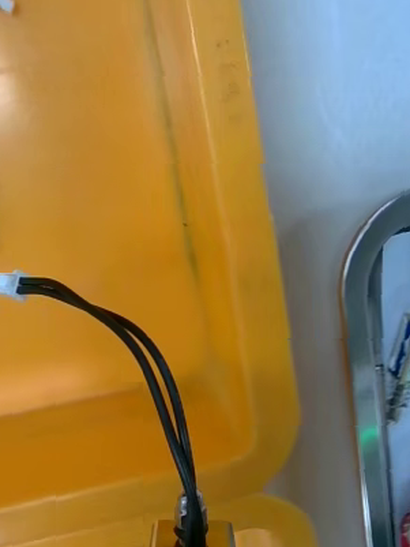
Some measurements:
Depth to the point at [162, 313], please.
approximately 23.1 centimetres

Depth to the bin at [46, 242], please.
approximately 21.9 centimetres

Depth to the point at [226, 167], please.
approximately 15.9 centimetres

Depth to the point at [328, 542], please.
approximately 26.9 centimetres

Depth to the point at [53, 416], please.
approximately 22.4 centimetres

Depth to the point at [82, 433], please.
approximately 20.8 centimetres

